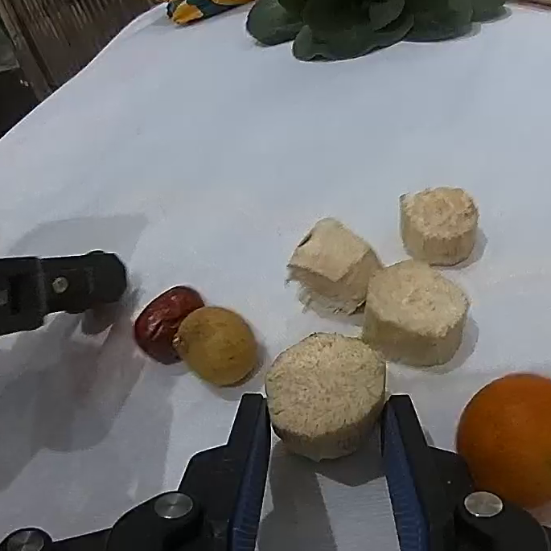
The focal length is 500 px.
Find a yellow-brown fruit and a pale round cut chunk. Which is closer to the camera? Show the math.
Yellow-brown fruit: at (216, 344), depth ≈ 14.4 cm
Pale round cut chunk: at (326, 392), depth ≈ 11.6 cm
Comparison: 11.6 < 14.4
Answer: pale round cut chunk
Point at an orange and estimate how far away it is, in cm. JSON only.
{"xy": [522, 437], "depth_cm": 9.7}
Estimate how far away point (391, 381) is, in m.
0.14
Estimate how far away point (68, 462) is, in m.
0.15
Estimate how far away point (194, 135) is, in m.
0.27
